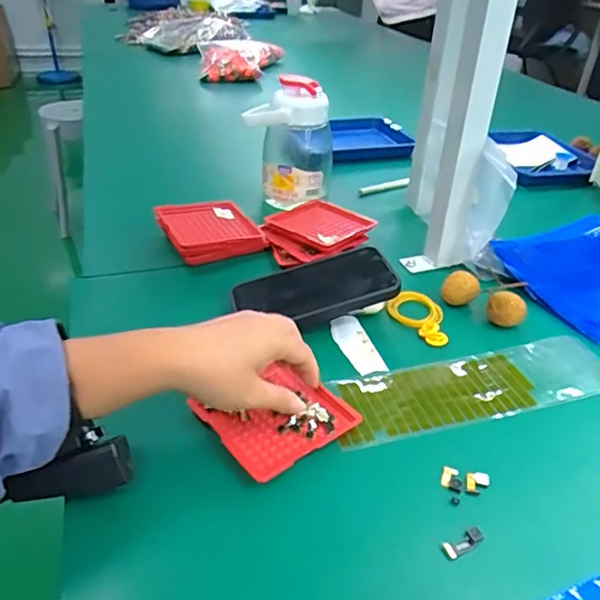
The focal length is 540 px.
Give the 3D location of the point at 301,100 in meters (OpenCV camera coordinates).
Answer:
(0.002, -0.248, 0.669)

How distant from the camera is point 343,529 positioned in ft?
1.128

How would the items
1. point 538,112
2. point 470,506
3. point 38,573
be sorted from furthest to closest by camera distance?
point 538,112 → point 38,573 → point 470,506

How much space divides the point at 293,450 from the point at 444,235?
320 mm

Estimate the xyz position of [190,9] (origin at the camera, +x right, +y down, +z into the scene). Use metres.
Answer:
(-0.464, -1.230, 2.274)

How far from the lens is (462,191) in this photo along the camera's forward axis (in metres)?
0.573

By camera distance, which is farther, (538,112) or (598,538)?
(538,112)

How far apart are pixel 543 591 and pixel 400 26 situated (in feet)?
7.905

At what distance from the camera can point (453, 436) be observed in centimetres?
41.5

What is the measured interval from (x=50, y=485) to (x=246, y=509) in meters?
0.124

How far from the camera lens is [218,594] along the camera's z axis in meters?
0.309

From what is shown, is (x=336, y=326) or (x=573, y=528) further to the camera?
(x=336, y=326)

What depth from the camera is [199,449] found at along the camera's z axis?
38.9 centimetres

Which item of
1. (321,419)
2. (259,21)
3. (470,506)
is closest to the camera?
(470,506)

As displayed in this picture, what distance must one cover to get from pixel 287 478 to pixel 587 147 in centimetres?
84.2

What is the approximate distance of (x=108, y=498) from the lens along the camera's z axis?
1.154ft

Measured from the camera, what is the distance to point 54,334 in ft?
1.049

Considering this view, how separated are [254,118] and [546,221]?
413 millimetres

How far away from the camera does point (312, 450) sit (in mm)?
395

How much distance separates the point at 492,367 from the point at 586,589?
201mm

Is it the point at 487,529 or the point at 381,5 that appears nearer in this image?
the point at 487,529

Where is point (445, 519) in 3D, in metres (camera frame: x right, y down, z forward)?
(0.097, 0.146, 0.357)

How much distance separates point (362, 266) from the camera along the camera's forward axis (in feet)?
1.758
